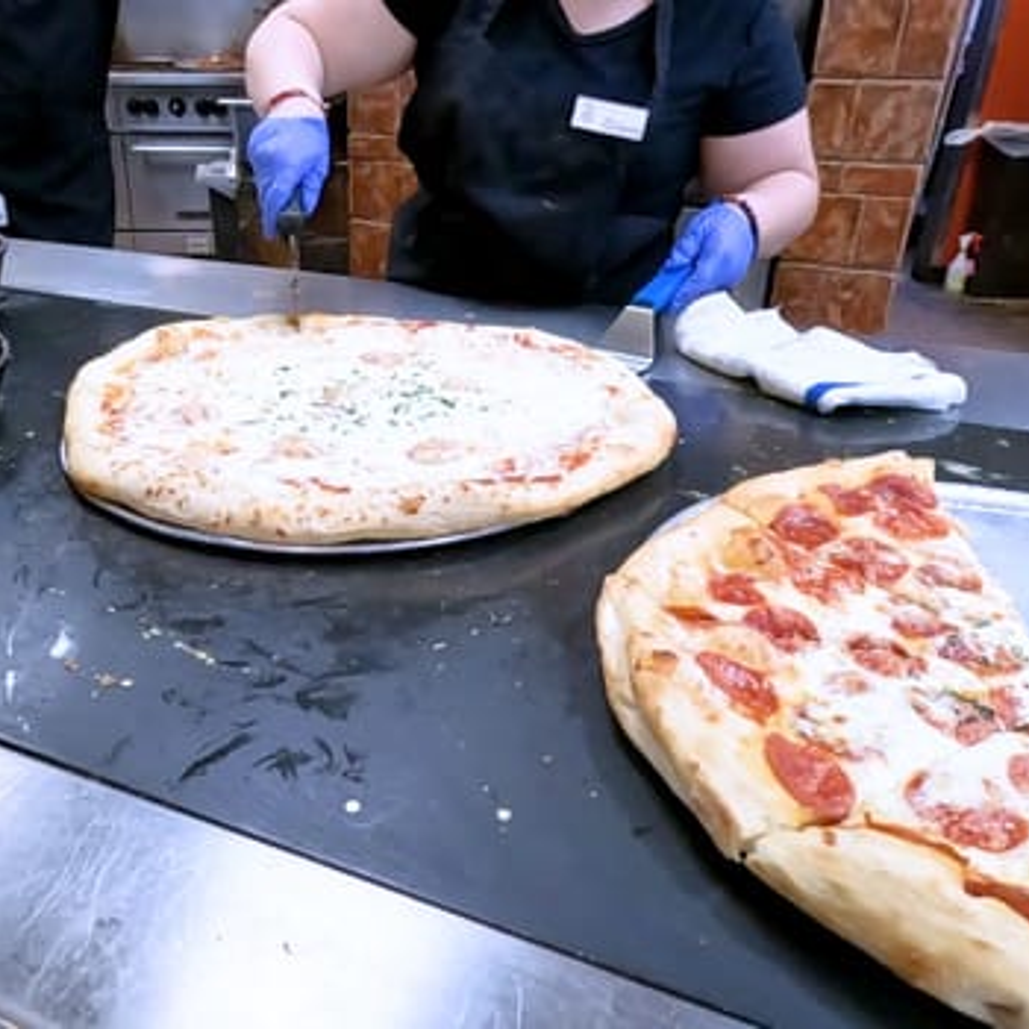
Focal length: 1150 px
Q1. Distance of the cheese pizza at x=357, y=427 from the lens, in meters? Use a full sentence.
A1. In this image, the depth of the cheese pizza at x=357, y=427 is roughly 0.831 m.

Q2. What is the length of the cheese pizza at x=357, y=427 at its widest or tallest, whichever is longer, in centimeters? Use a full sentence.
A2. Taking its longest dimension, the cheese pizza at x=357, y=427 measures about 43.6 cm.

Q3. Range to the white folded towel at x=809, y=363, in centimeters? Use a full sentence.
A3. The depth of the white folded towel at x=809, y=363 is 89.2 cm.

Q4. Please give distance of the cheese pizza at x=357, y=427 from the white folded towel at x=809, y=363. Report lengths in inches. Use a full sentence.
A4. Between the cheese pizza at x=357, y=427 and the white folded towel at x=809, y=363, the distance is 14.1 in.

